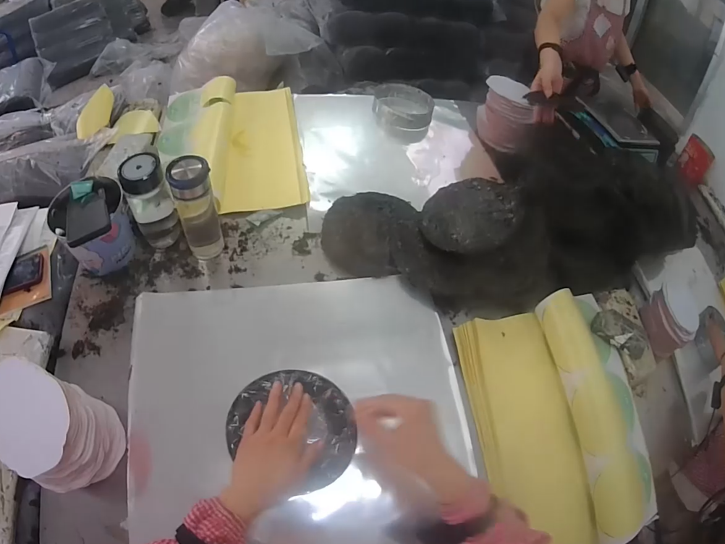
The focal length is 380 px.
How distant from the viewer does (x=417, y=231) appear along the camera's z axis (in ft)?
2.301

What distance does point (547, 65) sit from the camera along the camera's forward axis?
2.267ft

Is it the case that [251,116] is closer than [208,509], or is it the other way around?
[208,509]

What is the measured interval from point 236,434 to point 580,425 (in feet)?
1.781

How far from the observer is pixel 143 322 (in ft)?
1.767

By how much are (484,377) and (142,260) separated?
0.640 m

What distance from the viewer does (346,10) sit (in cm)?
144.6

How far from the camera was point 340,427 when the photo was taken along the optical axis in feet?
1.596

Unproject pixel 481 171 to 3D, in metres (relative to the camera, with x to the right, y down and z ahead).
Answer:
(0.323, -0.257, 0.948)

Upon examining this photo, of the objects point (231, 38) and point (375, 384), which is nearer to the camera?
point (375, 384)

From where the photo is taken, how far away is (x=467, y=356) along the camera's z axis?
0.606 m

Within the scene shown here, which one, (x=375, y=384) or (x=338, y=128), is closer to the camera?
(x=375, y=384)

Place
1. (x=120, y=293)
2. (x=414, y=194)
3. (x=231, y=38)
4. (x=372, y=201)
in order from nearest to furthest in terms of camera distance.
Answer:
(x=120, y=293) < (x=372, y=201) < (x=414, y=194) < (x=231, y=38)

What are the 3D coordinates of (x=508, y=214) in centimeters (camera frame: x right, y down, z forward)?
(27.2, -10.1, 65.7)

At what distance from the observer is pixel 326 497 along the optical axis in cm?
84.1

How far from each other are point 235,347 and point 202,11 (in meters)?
3.685

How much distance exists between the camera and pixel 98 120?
702mm

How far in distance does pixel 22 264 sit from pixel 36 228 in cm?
12.4

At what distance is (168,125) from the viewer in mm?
819

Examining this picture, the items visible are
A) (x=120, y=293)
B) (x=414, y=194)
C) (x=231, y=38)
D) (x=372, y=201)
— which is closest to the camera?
(x=120, y=293)

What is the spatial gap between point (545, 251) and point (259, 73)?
5.412 feet

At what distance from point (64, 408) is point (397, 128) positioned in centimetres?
94.0

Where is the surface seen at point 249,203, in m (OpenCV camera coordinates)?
(-0.224, -0.139, 0.726)
